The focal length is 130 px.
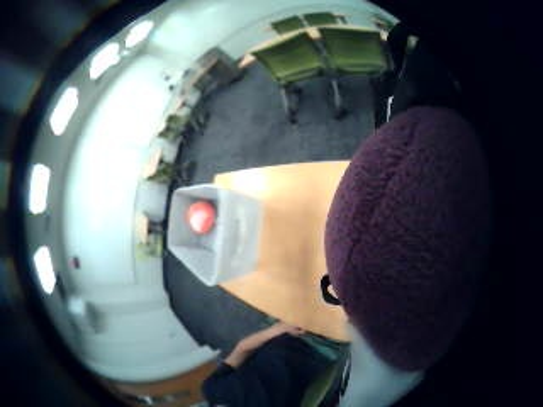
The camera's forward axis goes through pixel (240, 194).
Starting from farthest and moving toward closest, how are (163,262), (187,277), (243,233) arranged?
(163,262)
(187,277)
(243,233)

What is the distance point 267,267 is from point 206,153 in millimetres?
2112

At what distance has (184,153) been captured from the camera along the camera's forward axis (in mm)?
2740

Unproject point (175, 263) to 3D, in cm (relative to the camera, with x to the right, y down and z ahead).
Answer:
(-118.1, 123.8, 203.3)

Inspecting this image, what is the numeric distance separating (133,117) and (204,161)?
2118mm

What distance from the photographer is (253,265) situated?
0.362 meters

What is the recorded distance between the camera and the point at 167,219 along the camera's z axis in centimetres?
255.9

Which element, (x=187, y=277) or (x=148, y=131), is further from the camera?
(x=148, y=131)

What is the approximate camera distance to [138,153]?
221.9 cm

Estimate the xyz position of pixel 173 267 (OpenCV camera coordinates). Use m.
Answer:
(-1.238, 1.328, 2.052)

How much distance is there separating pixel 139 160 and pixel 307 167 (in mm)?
3048

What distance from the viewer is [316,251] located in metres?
0.276

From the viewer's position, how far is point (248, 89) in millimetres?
1898

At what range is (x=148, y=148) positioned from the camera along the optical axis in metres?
2.375

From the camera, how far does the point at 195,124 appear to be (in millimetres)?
2475

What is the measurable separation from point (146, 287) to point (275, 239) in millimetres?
3109

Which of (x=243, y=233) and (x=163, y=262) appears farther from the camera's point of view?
(x=163, y=262)

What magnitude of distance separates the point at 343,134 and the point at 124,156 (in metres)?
3.414

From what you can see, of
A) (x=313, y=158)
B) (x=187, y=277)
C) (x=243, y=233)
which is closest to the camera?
(x=243, y=233)

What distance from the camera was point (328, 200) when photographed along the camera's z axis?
282mm

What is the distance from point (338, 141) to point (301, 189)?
99.4 centimetres

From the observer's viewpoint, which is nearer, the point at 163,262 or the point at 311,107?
the point at 311,107

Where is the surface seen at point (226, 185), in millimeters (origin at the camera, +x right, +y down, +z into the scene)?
(-60, -38, 527)
